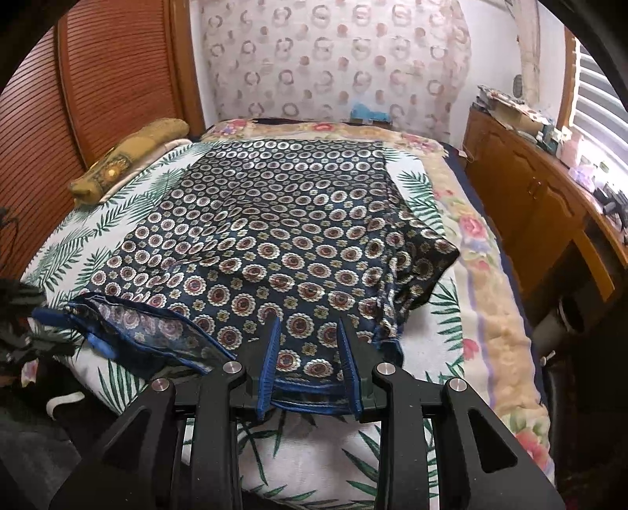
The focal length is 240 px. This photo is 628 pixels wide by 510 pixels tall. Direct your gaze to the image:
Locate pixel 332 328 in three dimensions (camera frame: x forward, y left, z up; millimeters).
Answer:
(142, -15, -41)

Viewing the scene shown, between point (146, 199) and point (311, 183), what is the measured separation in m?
0.265

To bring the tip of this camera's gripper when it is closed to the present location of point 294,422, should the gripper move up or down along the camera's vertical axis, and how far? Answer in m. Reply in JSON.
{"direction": "down", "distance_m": 0.064}

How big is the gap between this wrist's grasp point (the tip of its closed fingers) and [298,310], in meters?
0.021

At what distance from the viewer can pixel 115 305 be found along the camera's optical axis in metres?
0.151

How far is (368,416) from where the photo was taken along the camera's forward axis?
0.205 feet

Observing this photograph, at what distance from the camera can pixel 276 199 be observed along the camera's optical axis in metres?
0.249

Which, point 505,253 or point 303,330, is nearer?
point 303,330

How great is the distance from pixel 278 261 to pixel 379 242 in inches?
3.05

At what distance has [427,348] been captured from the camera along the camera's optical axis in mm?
153

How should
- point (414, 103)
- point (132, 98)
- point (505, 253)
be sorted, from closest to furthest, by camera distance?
point (505, 253) < point (132, 98) < point (414, 103)

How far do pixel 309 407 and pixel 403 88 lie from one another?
2.195 meters

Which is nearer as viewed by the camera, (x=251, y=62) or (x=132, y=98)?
(x=132, y=98)

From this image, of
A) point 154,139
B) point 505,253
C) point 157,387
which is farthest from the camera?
point 505,253

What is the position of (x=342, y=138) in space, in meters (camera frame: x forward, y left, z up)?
(1.166, -0.186, 0.649)

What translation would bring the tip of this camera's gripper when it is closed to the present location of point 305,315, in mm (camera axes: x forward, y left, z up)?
(18, 2, 2)

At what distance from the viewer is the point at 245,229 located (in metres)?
0.196

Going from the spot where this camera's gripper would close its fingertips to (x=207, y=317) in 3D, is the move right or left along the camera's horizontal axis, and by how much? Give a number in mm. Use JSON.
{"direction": "left", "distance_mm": 68}

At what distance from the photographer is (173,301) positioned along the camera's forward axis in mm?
148

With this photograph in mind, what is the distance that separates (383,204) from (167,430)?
0.718 ft

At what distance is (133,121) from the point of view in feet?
2.648

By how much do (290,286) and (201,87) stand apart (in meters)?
2.520

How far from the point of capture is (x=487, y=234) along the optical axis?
64.0 cm

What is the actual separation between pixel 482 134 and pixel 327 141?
1849mm

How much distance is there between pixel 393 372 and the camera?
2.86 inches

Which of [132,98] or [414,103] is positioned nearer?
[132,98]

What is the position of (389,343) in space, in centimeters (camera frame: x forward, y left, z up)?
(13.3, -5.0, -5.0)
